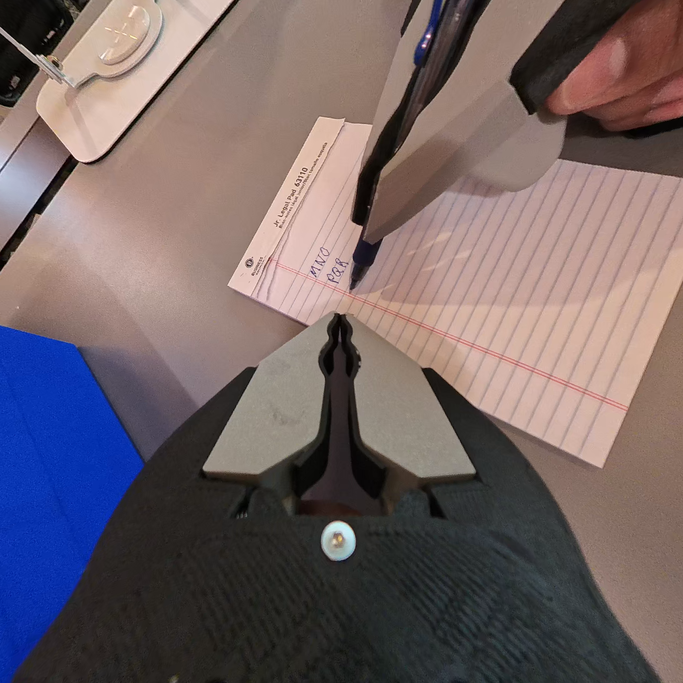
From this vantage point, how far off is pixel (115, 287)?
21.8 centimetres from the camera.
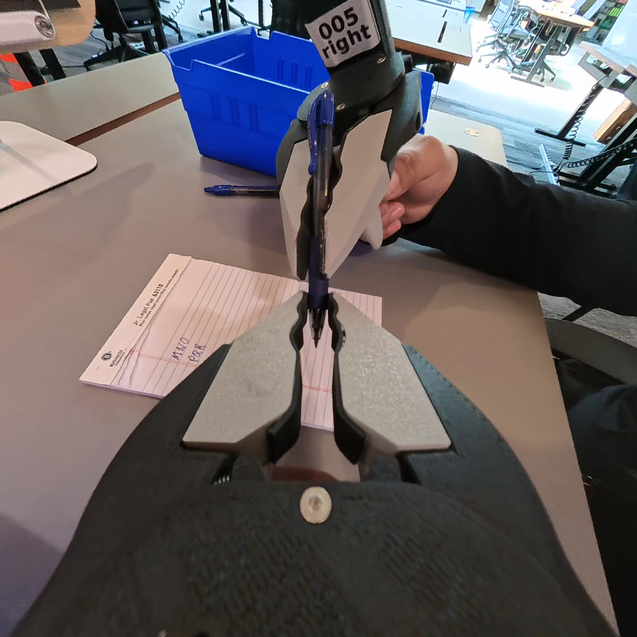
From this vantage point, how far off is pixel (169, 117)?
41.4 centimetres from the camera.
